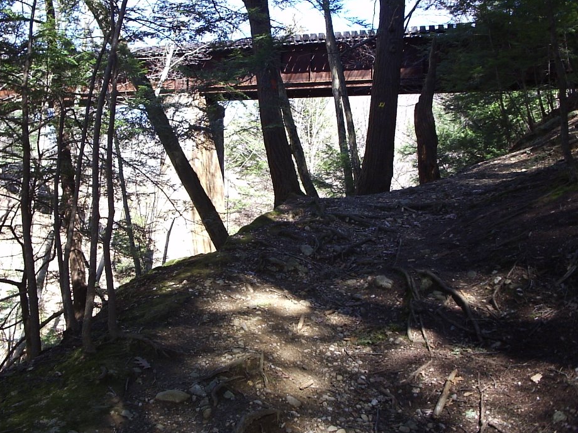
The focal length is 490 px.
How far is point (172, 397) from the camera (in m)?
3.330
